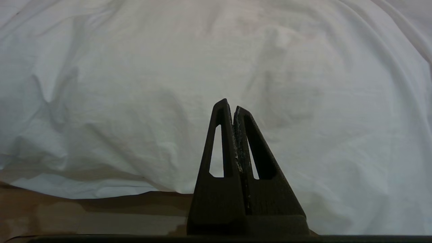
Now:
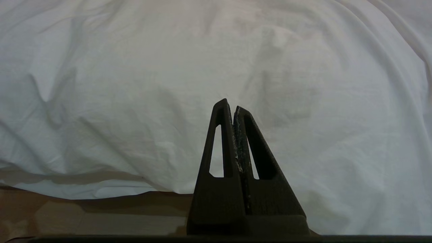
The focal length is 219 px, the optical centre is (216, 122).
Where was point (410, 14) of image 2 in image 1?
[414, 13]
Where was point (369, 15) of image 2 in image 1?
[372, 15]
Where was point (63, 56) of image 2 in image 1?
[64, 55]
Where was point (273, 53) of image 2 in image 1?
[276, 54]
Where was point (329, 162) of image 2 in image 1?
[331, 163]
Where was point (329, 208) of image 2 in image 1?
[332, 210]
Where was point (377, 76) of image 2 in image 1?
[381, 76]
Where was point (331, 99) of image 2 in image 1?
[334, 99]
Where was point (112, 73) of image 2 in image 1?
[114, 73]
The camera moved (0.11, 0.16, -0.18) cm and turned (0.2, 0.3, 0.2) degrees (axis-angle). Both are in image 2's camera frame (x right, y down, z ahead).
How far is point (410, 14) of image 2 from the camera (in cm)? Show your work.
Match in image 1: (414, 13)
Lens distortion: small
With the camera's turn undone = (414, 13) rotated by (-0.2, -0.3, -0.2) degrees = (411, 14)
Shift in x = 411 - 410 = 1 px, too small to triangulate
Depth ≈ 37.3 cm
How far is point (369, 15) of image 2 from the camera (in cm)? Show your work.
Match in image 1: (372, 15)
Lens distortion: small
With the camera's turn undone = (372, 15) rotated by (-0.2, -0.3, -0.2) degrees = (370, 16)
Shift in x = 370 - 369 = 1 px, too small to triangulate
Depth ≈ 36.5 cm
